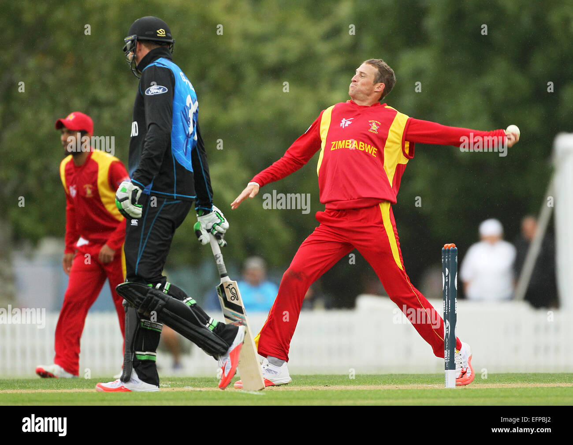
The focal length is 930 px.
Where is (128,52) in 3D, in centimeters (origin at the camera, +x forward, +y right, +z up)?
(639, -109, 116)

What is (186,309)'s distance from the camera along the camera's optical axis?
5984 millimetres

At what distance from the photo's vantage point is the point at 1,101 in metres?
15.9

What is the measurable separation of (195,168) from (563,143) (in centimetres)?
811

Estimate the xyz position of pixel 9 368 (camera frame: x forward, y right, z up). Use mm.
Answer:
(13219, -3939, -2065)

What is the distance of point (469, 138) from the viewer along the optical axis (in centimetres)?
658

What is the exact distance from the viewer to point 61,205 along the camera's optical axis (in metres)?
16.0

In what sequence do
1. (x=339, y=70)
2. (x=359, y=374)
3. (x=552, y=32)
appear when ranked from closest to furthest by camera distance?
(x=359, y=374)
(x=552, y=32)
(x=339, y=70)

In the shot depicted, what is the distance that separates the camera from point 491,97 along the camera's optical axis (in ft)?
55.0

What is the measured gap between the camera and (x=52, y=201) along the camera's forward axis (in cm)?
1605

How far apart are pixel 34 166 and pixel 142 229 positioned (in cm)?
1013

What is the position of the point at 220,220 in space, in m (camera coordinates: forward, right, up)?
(6.47, -0.46, 0.01)

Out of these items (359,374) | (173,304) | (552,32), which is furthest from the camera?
(552,32)

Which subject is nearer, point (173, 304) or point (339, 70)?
point (173, 304)

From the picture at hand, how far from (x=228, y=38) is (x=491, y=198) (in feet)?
18.8

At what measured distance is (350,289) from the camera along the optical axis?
22375 mm

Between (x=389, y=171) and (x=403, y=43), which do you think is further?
(x=403, y=43)

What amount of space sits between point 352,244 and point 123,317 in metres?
2.42

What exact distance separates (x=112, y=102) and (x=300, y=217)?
6256 mm

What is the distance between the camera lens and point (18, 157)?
15531mm

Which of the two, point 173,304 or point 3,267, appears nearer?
point 173,304

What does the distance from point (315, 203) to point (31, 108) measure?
632 centimetres

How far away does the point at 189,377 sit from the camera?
851cm
